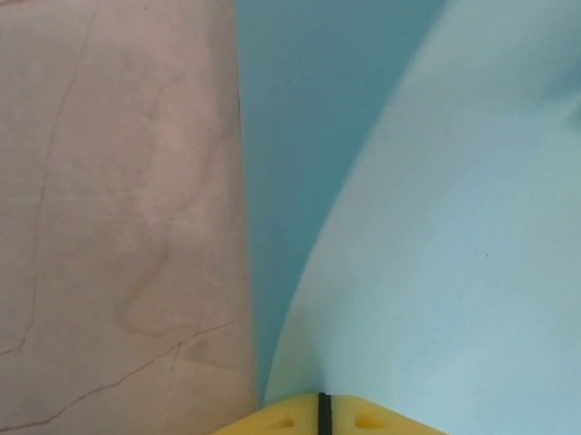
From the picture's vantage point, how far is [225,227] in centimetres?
8.0

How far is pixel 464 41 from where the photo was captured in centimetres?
9.3

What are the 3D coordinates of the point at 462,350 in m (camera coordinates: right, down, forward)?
(0.037, 0.028, 0.105)

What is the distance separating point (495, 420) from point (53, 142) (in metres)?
0.107

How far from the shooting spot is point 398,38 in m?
0.087

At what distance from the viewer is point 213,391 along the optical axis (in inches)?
3.31

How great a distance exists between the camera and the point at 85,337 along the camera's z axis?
74mm

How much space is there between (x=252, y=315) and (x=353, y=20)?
0.051 m

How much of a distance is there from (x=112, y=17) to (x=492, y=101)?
0.229 feet

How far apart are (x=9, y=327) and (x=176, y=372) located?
2.5 cm

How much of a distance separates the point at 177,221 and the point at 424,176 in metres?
0.046

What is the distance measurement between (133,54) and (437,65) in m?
0.053

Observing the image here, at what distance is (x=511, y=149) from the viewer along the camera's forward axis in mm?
102

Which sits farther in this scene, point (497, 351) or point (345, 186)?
point (497, 351)

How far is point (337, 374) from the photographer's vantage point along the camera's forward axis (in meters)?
0.093

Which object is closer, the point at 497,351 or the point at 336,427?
the point at 336,427

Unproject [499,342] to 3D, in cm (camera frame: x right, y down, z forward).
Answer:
(4.7, 2.8, 11.0)

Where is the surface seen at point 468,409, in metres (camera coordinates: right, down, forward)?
(0.040, 0.043, 0.109)

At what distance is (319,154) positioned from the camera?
0.085 meters

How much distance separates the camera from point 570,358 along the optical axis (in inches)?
4.80

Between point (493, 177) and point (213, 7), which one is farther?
point (493, 177)
